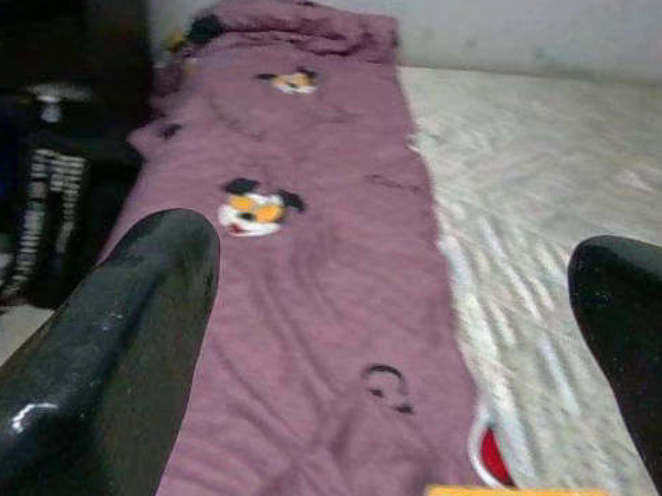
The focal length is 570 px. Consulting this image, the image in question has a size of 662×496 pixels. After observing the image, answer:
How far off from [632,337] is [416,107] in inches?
44.51

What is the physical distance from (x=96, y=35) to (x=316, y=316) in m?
0.731

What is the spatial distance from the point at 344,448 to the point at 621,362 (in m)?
0.365

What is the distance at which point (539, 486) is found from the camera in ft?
1.625

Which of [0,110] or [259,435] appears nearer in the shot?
[259,435]

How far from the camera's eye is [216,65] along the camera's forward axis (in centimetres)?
116.5

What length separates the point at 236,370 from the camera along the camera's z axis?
21.34 inches

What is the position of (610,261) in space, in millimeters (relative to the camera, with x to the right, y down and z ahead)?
(44, 2, 87)

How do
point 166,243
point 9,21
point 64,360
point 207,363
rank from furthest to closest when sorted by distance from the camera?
point 9,21 > point 207,363 > point 166,243 > point 64,360

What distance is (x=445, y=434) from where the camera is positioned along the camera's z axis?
1.641ft

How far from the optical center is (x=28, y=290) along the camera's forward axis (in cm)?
114.5

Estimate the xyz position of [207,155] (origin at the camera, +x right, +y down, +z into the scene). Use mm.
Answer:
(-192, -144, 878)

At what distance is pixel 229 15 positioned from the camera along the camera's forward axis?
1240 mm

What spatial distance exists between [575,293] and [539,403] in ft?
1.708

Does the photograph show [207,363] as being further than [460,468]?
Yes

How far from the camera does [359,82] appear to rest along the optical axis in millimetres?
1164

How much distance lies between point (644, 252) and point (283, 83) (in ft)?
3.604

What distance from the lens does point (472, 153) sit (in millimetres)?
1013

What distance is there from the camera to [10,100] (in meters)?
1.045

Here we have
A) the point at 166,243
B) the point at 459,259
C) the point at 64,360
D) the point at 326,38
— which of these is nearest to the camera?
the point at 64,360

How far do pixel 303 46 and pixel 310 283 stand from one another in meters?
0.781

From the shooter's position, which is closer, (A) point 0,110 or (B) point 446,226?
(B) point 446,226

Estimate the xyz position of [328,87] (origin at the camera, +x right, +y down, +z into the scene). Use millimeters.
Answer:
(-5, -325, 1124)
